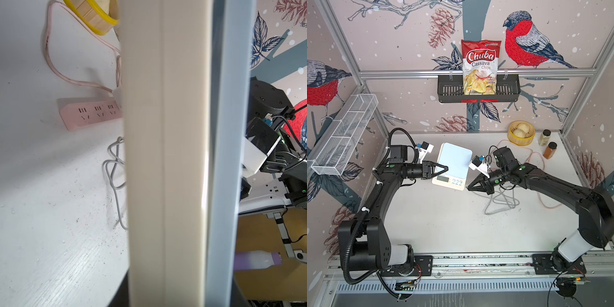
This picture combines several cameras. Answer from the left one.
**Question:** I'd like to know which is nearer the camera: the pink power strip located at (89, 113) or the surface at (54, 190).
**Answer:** I'd say the surface at (54, 190).

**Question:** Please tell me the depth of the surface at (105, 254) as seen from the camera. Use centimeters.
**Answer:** Roughly 34.0 cm.

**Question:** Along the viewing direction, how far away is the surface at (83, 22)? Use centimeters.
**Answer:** Somewhere near 47.6 cm.

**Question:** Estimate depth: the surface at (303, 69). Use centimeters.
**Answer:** The surface at (303, 69) sits about 58.6 cm away.

